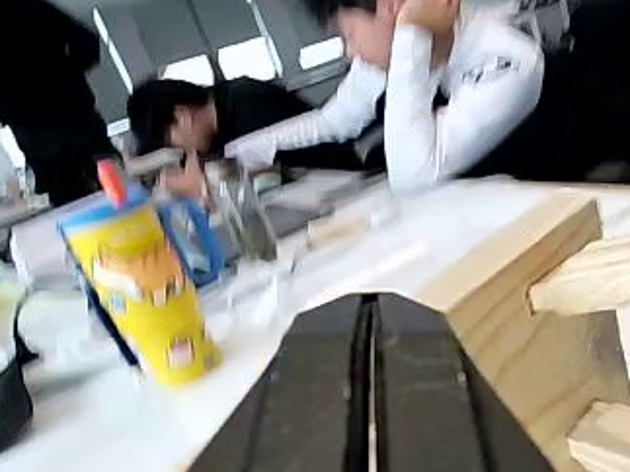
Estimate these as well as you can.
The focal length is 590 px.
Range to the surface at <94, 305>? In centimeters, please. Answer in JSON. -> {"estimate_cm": 61.8}
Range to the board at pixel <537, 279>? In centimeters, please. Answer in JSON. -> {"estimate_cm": 20.9}
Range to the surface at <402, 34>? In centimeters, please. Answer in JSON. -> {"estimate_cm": 100.2}
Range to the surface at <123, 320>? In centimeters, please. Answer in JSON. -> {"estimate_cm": 59.2}
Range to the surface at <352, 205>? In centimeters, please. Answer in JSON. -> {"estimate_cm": 107.3}
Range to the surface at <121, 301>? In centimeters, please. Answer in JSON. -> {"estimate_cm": 58.2}
